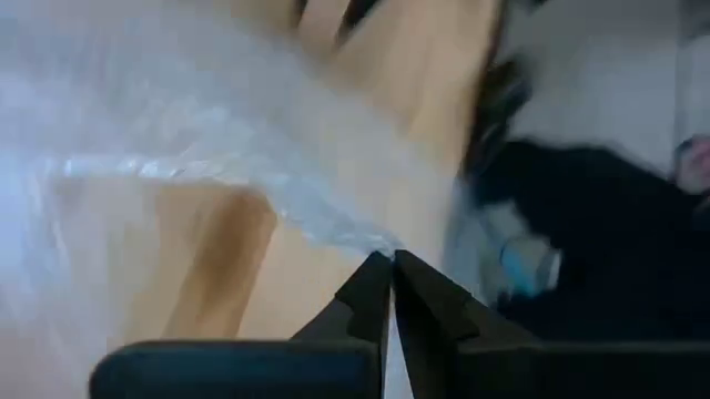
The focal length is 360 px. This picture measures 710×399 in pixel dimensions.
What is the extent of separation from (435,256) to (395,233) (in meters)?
0.051

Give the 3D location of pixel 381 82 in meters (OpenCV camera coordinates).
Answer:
(0.023, -0.122, 0.365)

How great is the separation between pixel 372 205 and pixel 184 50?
205 millimetres

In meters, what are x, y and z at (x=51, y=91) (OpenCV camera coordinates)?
(-0.213, -0.077, 0.247)

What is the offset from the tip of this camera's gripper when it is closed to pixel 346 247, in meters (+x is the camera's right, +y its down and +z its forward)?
(-0.020, 0.021, 0.212)

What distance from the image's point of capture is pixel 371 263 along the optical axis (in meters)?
0.095

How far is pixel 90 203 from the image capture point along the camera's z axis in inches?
9.70

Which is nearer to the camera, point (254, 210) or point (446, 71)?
point (254, 210)

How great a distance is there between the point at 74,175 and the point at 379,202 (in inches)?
9.36

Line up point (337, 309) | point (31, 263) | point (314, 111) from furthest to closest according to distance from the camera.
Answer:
point (314, 111)
point (31, 263)
point (337, 309)

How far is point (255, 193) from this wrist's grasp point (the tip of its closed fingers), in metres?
0.209

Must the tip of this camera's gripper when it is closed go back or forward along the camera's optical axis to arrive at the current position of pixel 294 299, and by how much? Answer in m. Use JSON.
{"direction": "forward", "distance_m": 0.185}

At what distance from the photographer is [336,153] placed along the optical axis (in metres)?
0.332

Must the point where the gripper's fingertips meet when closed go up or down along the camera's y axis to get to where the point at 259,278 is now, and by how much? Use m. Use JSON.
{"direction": "down", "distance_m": 0.042}

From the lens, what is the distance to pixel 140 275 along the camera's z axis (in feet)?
0.828

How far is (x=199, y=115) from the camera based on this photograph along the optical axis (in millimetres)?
285

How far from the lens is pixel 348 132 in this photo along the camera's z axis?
341mm

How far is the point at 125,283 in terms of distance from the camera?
9.77 inches

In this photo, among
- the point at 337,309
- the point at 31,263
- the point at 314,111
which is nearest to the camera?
the point at 337,309

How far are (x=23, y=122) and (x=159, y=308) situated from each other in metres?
0.154

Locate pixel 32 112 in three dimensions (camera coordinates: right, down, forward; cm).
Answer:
(-22.0, -6.1, 24.1)

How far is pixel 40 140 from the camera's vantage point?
0.788ft

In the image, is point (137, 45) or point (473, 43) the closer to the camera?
point (137, 45)

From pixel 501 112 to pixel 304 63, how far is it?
0.728 ft

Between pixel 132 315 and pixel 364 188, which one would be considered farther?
pixel 364 188

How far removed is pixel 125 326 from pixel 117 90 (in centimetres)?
17.1

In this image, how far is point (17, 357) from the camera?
0.219 meters
